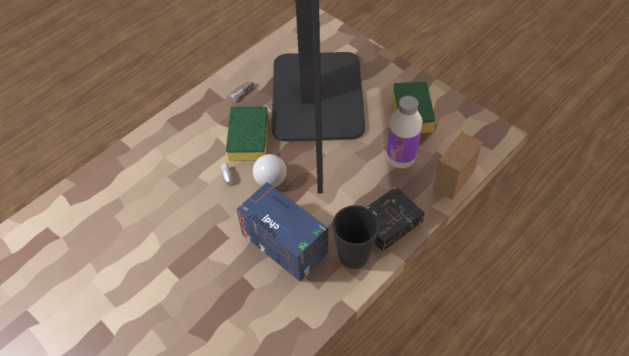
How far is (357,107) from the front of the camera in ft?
3.855

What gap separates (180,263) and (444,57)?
1.392 m

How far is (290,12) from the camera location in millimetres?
2264

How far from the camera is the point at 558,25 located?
7.193 ft

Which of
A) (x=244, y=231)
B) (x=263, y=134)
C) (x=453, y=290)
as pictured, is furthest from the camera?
(x=453, y=290)

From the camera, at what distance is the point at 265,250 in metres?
1.001

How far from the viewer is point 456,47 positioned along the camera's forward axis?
7.021ft

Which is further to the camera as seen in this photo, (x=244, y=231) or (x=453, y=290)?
(x=453, y=290)

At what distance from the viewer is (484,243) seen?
169.9 cm

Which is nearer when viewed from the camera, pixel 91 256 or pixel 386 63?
pixel 91 256

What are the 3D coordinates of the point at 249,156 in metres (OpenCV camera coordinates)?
(-0.114, -0.037, 1.112)

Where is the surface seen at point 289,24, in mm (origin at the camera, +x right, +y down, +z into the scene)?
(-52, -323, 1330)

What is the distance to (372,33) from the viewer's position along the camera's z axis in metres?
2.193

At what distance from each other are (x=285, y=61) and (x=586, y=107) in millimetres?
1154

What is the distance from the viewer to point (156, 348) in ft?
3.032

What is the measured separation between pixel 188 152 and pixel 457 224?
87.8 cm

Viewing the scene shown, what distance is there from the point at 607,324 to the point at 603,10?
120.4 cm
